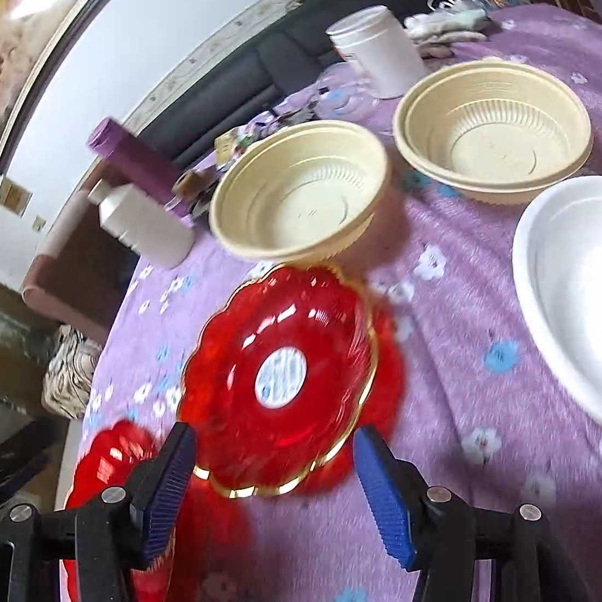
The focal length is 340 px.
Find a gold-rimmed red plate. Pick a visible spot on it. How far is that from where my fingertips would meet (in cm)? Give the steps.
Where the fingertips would meet: at (274, 434), depth ≈ 12.9 cm
Gold-rimmed red plate: at (279, 371), depth ≈ 24.1 cm
Ahead = object depth − fingertip depth = 24.1 − 12.9 = 11.2 cm
Right of the fingertips ≈ 0.5 cm
Down from the fingertips ≈ -1.6 cm
Distance = √(ahead² + right² + down²) = √(11.2² + 0.5² + (-1.6)²) = 11.3 cm
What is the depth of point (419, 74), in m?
0.266
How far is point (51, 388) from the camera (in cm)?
217.2
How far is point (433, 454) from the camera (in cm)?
14.8
